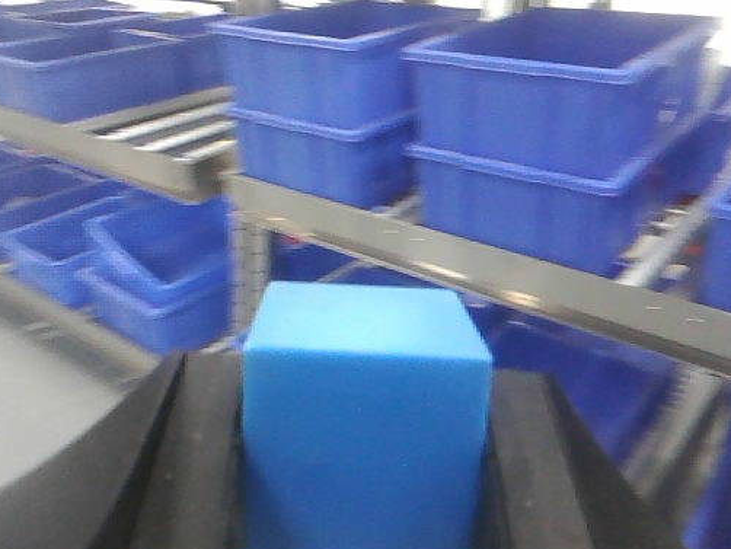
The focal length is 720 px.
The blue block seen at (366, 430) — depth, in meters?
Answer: It's about 0.102m away.
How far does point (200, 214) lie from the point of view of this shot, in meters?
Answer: Its depth is about 2.157m.
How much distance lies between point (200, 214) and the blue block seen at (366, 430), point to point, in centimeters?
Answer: roughly 212.4cm
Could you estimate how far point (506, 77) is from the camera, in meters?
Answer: Depth: 1.050m.
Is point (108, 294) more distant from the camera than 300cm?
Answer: No.
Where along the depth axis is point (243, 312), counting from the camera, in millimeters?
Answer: 1788mm from the camera.
